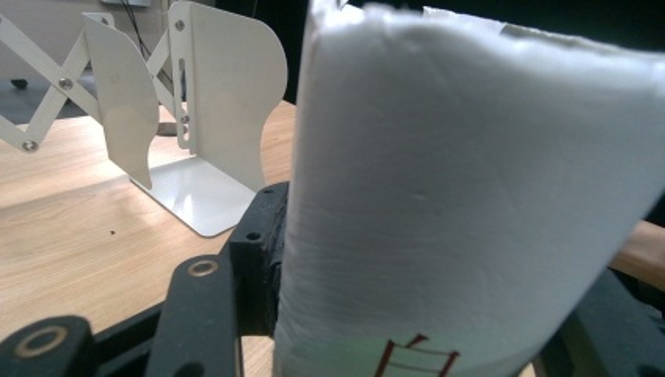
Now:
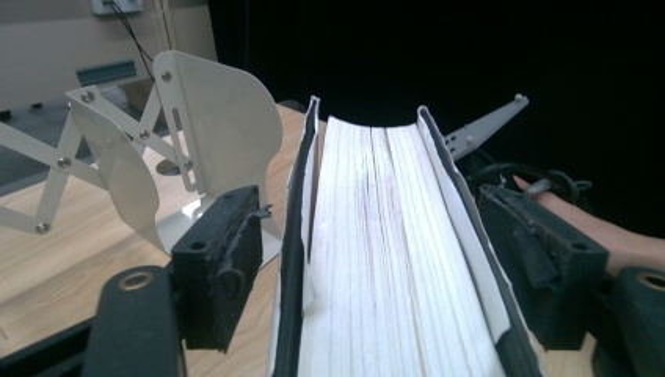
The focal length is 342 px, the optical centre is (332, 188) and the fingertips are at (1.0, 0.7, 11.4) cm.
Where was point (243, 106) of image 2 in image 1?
[251, 58]
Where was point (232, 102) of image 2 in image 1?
[241, 55]
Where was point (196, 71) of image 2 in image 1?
[209, 22]
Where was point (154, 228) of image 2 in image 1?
[147, 173]
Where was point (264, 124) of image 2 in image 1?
[269, 76]
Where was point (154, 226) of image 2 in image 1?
[147, 171]
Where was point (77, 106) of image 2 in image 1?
[93, 26]
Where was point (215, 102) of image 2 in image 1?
[223, 56]
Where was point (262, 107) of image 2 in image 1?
[271, 59]
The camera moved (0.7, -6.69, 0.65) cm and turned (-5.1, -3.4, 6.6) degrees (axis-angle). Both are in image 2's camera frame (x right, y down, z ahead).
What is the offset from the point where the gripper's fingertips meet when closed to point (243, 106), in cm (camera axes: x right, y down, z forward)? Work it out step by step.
In image 1: (251, 58)
Lens distortion: small
Without the rotation = (251, 58) rotated by (5.1, 3.4, -6.6) degrees = (253, 33)
Parallax in y = 33 - 106 = -73 px
Pixels from centre = 33 - 188 = -155 px
Depth = (focal length × move down - pixels from centre × move ahead) / parallax = (342 × (-6.69) - (-155) × 0.65) / (-73) = (-2287.98 - (-100.75)) / (-73) = -2187.23 / (-73) = 30.0 cm
Right of the camera = (x - centre x) × depth / focal length = (243 - 332) × 30.0 / 342 = -7.8 cm
Down from the camera = (y - centre y) × depth / focal length = (106 - 188) × 30.0 / 342 = -7.2 cm
From the fingertips = (right, down, depth) - fingertips = (-7.8, -7.2, 30.0) - (1.0, 0.7, 11.4) = (-8.8, -7.9, 18.6) cm
Would closing now pinch that exact spot? no
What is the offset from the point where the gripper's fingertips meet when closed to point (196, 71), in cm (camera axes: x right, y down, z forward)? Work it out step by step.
In image 1: (209, 22)
Lens distortion: small
Without the rotation = (209, 22) rotated by (5.1, 3.4, -6.6) degrees = (206, 2)
Parallax in y = 2 - 71 = -69 px
Pixels from centre = 2 - 188 = -186 px
Depth = (focal length × move down - pixels from centre × move ahead) / parallax = (342 × (-6.69) - (-186) × 0.65) / (-69) = (-2287.98 - (-120.9)) / (-69) = -2167.08 / (-69) = 31.4 cm
Right of the camera ≈ -12.6 cm
Down from the camera ≈ -10.9 cm
From the fingertips = (right, down, depth) - fingertips = (-12.6, -10.9, 31.4) - (1.0, 0.7, 11.4) = (-13.6, -11.6, 20.0) cm
Would closing now pinch that exact spot? no
